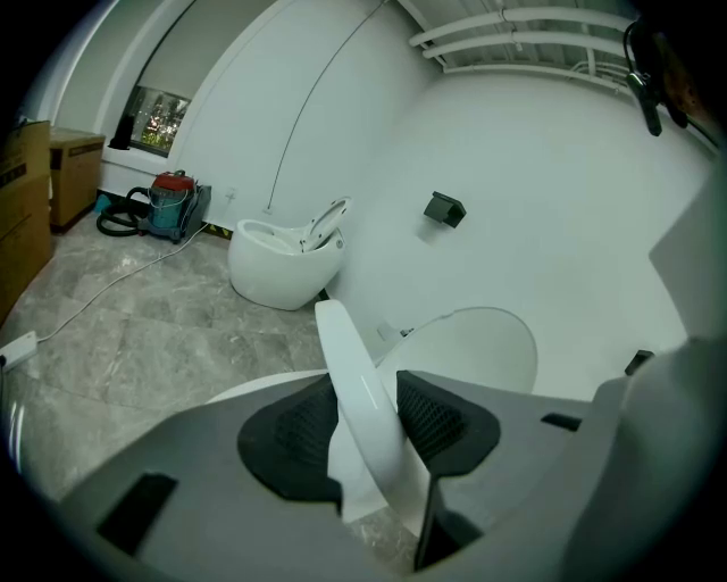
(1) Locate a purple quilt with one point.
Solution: I don't see any purple quilt in this image.
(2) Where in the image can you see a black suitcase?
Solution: I'd need a view that shows the black suitcase, and this one doesn't.
(3) Depth to the spot at pixel column 206, row 325, please. In meters, please.
Solution: 0.647 meters.
(4) nearer the camera? the spot at pixel column 314, row 305 or the lid at column 478, row 352
Solution: The lid at column 478, row 352.
(5) How far away from the viewer does the spot at pixel column 219, row 363 sit (meters)?
Solution: 0.570 meters.
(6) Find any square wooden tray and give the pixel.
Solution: I don't see any square wooden tray in this image.
